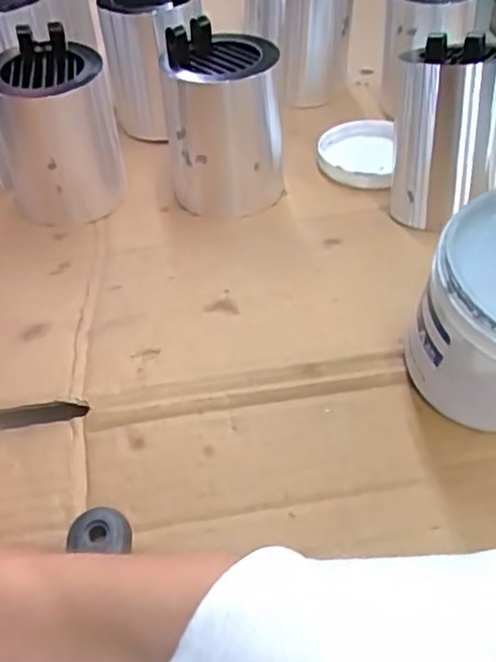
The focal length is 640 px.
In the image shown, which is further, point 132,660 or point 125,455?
point 125,455

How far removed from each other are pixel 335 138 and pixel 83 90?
0.230 metres

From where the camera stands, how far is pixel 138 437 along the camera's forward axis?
0.306m

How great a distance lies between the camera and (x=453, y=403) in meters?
0.293

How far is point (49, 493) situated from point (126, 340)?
0.096m

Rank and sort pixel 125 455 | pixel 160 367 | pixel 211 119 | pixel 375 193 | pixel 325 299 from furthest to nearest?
pixel 375 193 → pixel 211 119 → pixel 325 299 → pixel 160 367 → pixel 125 455

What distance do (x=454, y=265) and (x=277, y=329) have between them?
0.375ft

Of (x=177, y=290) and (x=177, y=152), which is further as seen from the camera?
(x=177, y=152)

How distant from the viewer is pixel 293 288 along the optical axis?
1.275 ft

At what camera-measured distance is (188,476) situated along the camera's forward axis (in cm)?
29.3

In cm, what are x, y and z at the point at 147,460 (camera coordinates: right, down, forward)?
(-4.7, 6.0, 29.8)

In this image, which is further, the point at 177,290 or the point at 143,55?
the point at 143,55

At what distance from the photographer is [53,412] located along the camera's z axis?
313mm

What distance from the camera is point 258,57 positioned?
0.468 metres

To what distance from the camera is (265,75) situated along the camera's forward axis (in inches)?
17.69

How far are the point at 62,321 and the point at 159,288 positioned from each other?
6.4cm

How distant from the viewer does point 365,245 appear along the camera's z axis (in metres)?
0.452

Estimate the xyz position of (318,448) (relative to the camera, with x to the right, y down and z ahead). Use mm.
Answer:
(33, 55, 300)

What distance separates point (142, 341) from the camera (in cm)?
35.0

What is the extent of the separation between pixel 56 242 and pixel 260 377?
0.261 metres

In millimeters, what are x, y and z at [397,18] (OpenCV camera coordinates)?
(127, -264, 553)

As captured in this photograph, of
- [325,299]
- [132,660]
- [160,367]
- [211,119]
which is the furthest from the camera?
[211,119]

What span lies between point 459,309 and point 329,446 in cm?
9.1
